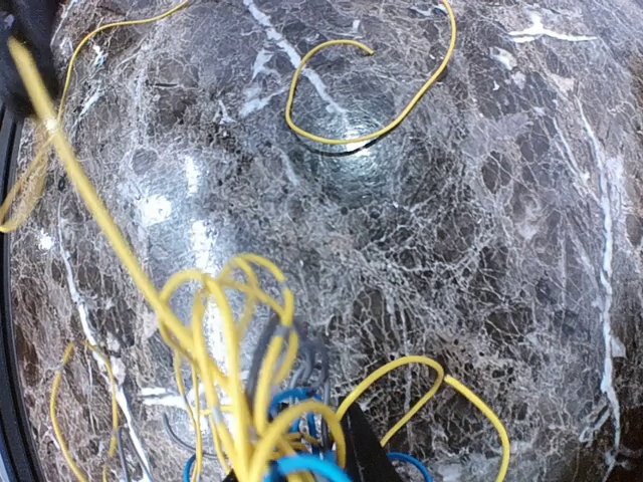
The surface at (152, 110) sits 17 centimeters from the camera.
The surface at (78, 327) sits 15 centimeters from the camera.
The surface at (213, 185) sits 16 centimeters from the camera.
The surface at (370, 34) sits 16 centimeters from the camera.
